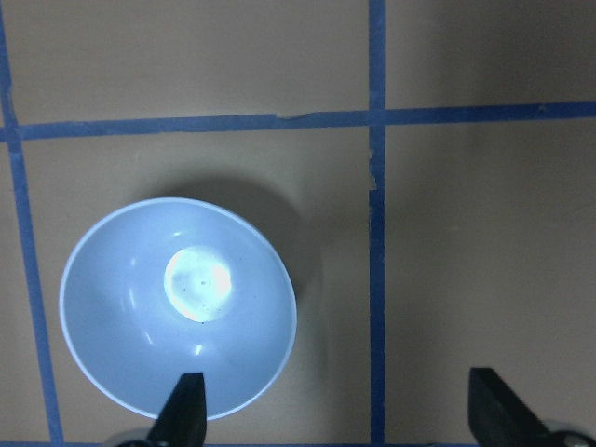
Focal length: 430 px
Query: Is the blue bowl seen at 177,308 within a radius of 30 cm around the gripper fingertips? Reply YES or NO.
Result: YES.
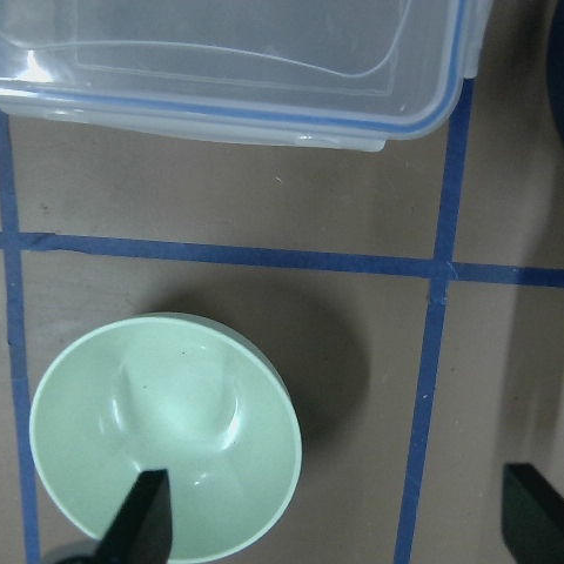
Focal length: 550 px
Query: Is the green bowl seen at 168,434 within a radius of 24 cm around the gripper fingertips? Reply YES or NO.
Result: YES.
